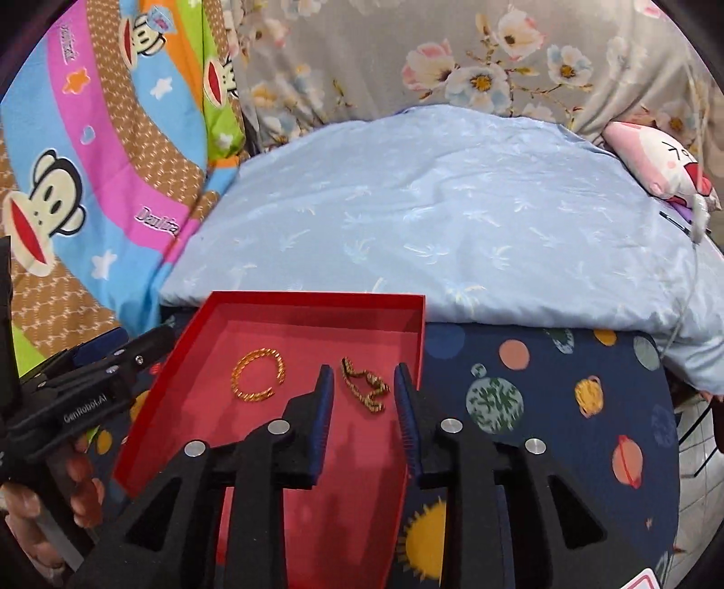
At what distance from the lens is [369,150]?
63.2 cm

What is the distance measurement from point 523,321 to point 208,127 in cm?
88.9

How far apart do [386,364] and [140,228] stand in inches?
19.81

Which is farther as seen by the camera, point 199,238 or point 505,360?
point 199,238

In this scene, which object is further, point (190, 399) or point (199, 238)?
point (199, 238)

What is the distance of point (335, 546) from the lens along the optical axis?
0.471 ft

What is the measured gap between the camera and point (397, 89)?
28.04 inches

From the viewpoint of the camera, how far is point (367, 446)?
199 millimetres

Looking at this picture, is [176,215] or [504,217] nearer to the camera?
[504,217]

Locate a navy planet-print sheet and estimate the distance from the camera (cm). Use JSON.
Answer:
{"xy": [566, 407], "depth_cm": 18.4}

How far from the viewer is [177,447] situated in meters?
0.207

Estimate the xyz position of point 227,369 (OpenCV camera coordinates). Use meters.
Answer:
(-0.145, 0.069, 0.270)

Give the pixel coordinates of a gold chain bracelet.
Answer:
(364, 392)

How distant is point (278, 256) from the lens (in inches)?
13.57

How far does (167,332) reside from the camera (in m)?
0.148

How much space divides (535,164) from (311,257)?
543mm

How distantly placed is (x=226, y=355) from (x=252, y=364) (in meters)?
0.041

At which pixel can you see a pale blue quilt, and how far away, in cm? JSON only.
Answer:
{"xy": [429, 217], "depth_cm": 35.3}

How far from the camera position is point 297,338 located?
0.286 m

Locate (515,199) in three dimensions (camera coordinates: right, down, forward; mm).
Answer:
(240, -168, 375)
